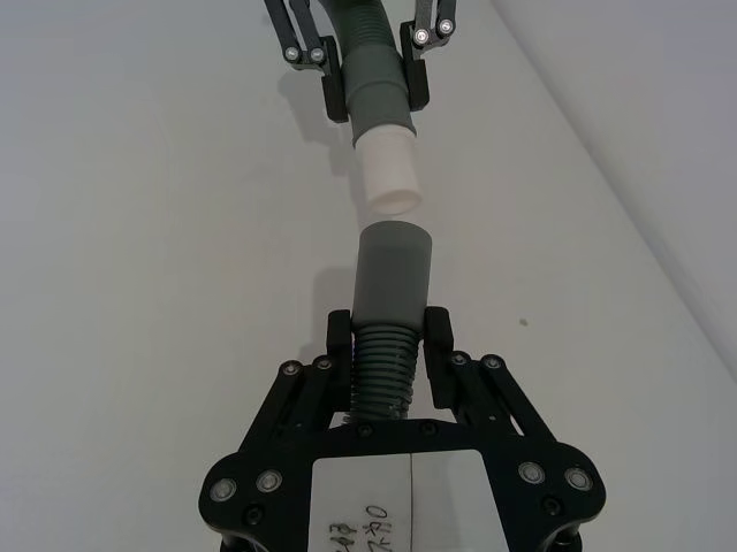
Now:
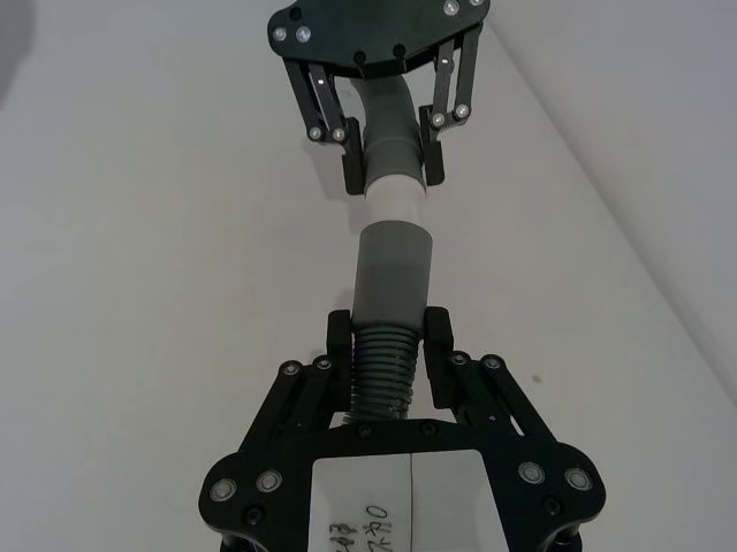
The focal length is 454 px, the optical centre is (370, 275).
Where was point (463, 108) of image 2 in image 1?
[447, 24]
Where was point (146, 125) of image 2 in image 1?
[113, 66]
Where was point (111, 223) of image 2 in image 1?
[78, 166]
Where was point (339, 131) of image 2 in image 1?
[317, 51]
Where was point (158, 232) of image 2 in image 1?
[129, 176]
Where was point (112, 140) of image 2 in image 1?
[75, 81]
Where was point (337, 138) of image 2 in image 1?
[316, 59]
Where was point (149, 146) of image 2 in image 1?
[116, 88]
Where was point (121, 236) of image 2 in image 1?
[89, 179]
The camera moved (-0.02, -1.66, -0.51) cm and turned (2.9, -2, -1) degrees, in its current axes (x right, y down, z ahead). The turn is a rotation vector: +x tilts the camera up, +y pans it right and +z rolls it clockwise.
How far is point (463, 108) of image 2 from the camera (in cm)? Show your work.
Same point in image 1: (447, 24)
Lens distortion: small
Without the rotation = (447, 24) rotated by (-2.9, 2, 1) degrees = (465, 53)
Parallax in y = 53 - 108 = -55 px
Pixels from centre = 53 - 275 = -222 px
Depth = (focal length * move down - pixels from centre * move ahead) / parallax = (454 * (-1.66) - (-222) * (-0.51)) / (-55) = (-753.64 - 113.22) / (-55) = -866.86 / (-55) = 15.8 cm
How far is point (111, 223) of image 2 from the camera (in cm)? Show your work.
Same point in image 1: (78, 166)
Lens distortion: small
Without the rotation = (78, 166) rotated by (-2.9, 2, 1) degrees = (105, 187)
Parallax in y = 187 - 223 = -36 px
Pixels from centre = 187 - 275 = -88 px
Depth = (focal length * move down - pixels from centre * move ahead) / parallax = (454 * (-1.66) - (-88) * (-0.51)) / (-36) = (-753.64 - 44.88) / (-36) = -798.52 / (-36) = 22.2 cm
